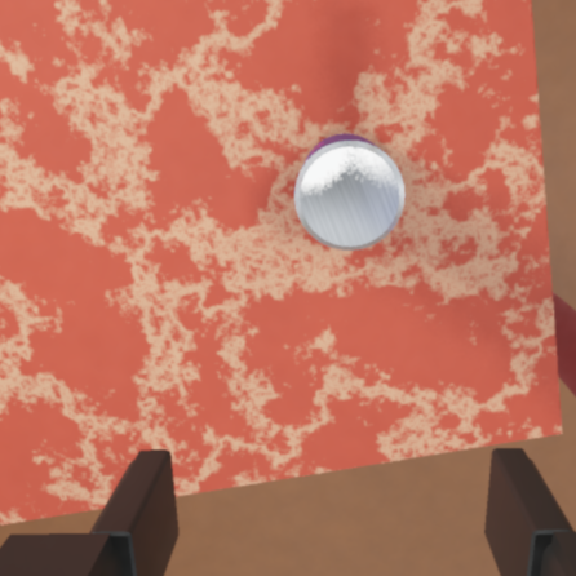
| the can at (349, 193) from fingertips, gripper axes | 1 centimeter to the right, 4 centimeters up, 25 centimeters forward |
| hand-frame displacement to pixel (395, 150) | 6 centimeters to the right, 6 centimeters up, 36 centimeters forward |
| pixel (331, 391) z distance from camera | 52 centimeters |
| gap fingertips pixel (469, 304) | 39 centimeters |
